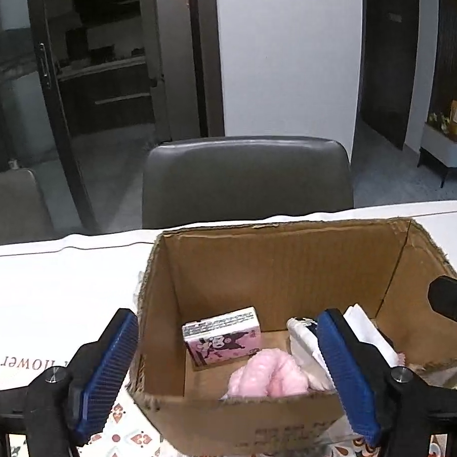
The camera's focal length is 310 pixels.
The span of the pink tissue pack near <218, 339> from edge to edge is 2.7 inches.
Going straight from the cardboard box near <291, 268> to the pink tissue pack near <218, 339> covers 3.6 inches.
